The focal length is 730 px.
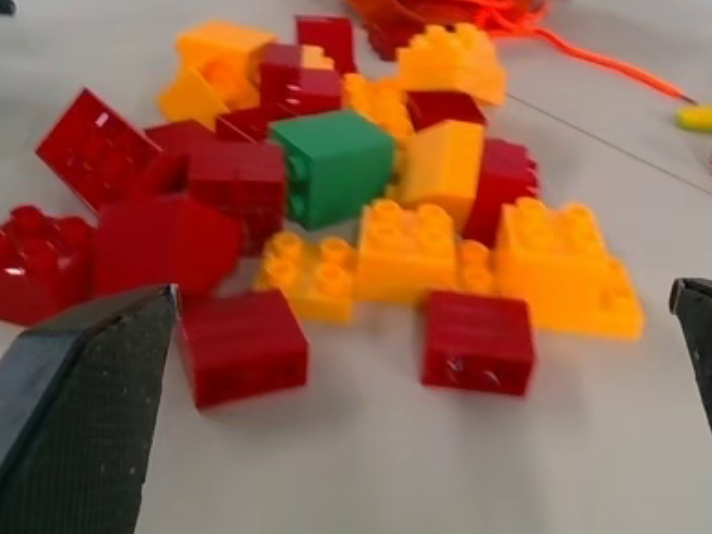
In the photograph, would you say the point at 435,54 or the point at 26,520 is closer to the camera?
the point at 26,520

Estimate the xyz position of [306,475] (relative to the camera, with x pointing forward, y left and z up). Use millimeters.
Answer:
(180, 12, -51)

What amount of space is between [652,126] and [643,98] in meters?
0.045

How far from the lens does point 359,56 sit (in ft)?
1.456

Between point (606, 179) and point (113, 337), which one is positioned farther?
point (606, 179)

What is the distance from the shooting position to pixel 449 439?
193 millimetres

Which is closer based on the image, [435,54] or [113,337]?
[113,337]

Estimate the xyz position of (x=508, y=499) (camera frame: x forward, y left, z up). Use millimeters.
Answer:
(178, -38, -57)

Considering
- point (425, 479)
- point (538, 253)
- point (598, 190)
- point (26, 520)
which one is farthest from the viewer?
point (598, 190)

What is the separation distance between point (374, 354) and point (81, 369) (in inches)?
5.89

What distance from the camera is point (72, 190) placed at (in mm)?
257

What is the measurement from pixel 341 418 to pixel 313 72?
0.588 feet

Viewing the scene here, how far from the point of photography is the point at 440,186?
0.823 feet

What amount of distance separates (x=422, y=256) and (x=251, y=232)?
57 millimetres

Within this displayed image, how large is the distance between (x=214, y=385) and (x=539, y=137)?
23.1cm

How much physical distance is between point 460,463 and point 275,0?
0.418m

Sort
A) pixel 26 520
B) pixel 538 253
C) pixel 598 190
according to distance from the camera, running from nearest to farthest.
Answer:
pixel 26 520 → pixel 538 253 → pixel 598 190

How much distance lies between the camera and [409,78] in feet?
1.075

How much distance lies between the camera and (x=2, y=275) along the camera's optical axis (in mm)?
203

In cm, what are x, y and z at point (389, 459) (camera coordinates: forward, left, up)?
(18.6, -0.9, -4.9)

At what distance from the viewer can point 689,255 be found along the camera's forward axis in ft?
0.913

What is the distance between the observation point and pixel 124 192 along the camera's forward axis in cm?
24.6

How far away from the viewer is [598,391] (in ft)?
0.698
